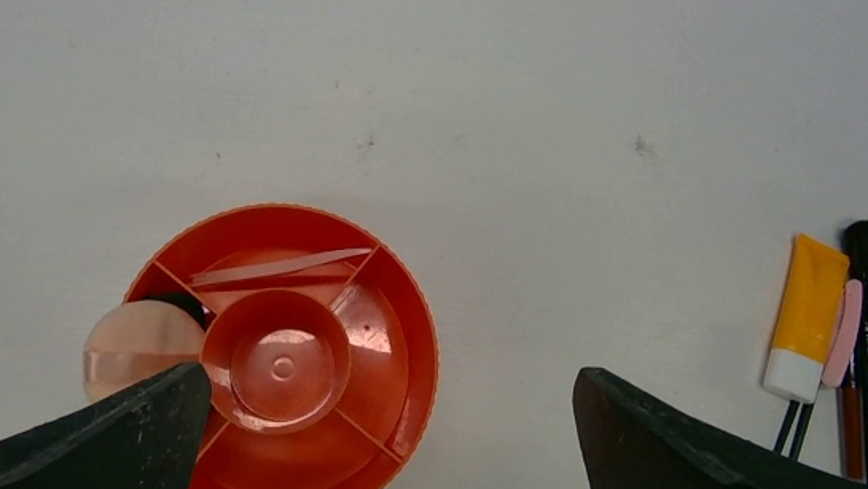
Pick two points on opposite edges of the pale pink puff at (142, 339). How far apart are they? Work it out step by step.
Real size ≈ 4.9 cm
Edges: (83, 364), (194, 319)
Apparent size = sqrt((194 - 83)^2 + (364 - 319)^2) = 120 px
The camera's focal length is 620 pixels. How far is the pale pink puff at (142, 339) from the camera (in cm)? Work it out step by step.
Distance from the camera = focal length * real size / apparent size = 620 * 4.9 / 120 = 25.3 cm
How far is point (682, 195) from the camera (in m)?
0.433
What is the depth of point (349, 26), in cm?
40.9
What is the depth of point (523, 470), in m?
0.386
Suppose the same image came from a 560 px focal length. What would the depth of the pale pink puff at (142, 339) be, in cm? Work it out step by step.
Distance from the camera = focal length * real size / apparent size = 560 * 4.9 / 120 = 22.9 cm
